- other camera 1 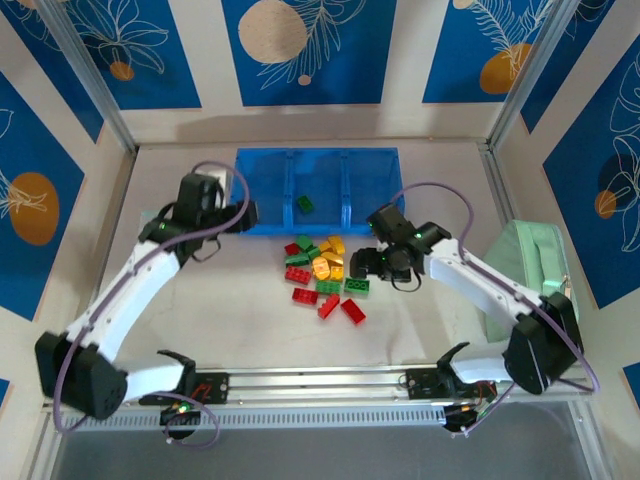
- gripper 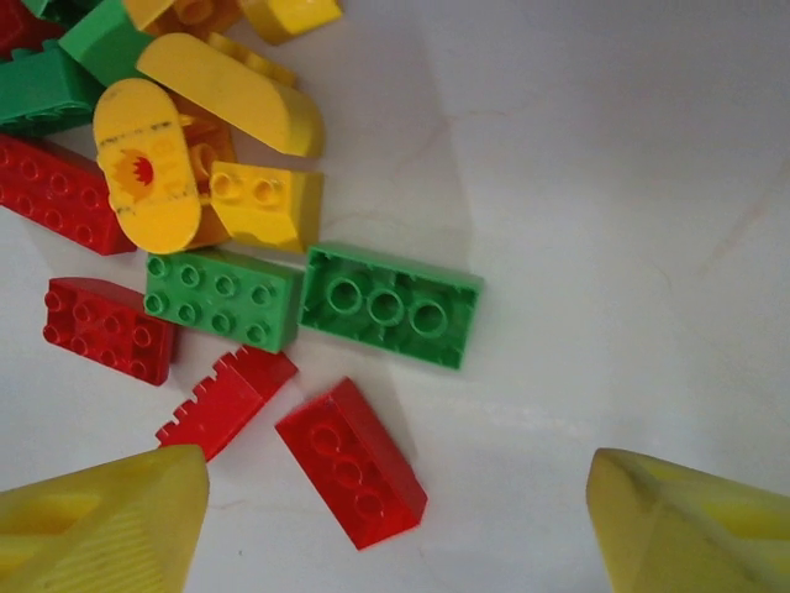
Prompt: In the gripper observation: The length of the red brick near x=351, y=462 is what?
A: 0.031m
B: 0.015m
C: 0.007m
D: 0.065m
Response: D: 0.065m

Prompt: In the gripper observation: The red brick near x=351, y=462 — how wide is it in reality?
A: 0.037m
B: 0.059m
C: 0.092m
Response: A: 0.037m

